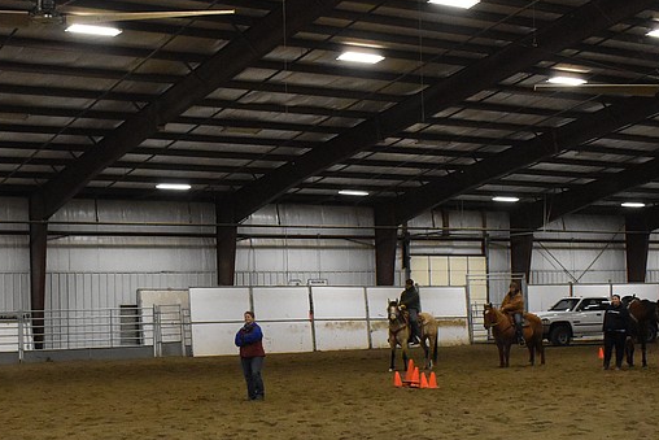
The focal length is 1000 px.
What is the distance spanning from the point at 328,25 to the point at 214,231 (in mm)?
14705

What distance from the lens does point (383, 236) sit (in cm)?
4084

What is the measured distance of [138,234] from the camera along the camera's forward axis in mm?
35805

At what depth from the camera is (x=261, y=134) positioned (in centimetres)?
3199

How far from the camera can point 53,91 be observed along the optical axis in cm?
2614

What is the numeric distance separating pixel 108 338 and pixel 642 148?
846 inches

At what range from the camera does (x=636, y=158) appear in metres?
41.7

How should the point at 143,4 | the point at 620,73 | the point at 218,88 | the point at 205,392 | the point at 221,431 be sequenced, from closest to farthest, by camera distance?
the point at 221,431, the point at 205,392, the point at 143,4, the point at 218,88, the point at 620,73

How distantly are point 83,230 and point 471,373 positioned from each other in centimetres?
1793

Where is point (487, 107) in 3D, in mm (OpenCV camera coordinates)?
(4819, -3459, 32263)

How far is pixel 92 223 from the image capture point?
1370 inches

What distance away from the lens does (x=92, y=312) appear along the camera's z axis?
34290 mm

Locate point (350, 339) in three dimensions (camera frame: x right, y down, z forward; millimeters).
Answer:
(712, 4119, 34667)

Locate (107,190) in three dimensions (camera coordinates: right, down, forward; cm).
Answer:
(-784, -106, 3497)

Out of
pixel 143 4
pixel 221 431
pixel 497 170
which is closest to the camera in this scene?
pixel 221 431

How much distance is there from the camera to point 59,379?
817 inches

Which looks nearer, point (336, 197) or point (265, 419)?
point (265, 419)

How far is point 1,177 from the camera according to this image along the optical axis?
31.9 metres

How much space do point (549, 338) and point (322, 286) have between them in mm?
8021

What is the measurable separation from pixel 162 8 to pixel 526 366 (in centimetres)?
1121

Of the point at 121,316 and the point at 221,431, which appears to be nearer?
the point at 221,431

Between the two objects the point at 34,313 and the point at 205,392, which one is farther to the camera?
the point at 34,313

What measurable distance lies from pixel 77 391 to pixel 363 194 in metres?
24.1
